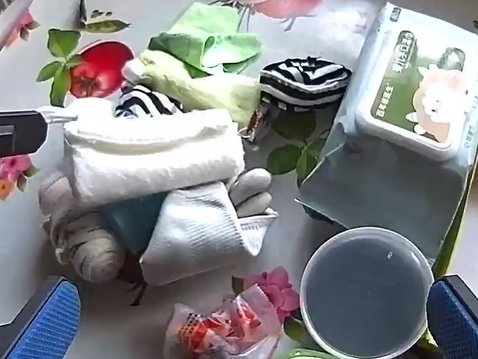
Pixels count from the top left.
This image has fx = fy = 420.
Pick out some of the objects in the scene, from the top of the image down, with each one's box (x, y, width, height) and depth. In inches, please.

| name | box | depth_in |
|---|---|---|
| green cloth | [149, 3, 112, 71] | 12.4 |
| green cloth | [138, 49, 122, 79] | 11.5 |
| black and white striped sock | [259, 57, 92, 54] | 11.2 |
| black and white striped sock | [114, 85, 70, 32] | 10.7 |
| white rolled towel | [63, 109, 181, 105] | 8.9 |

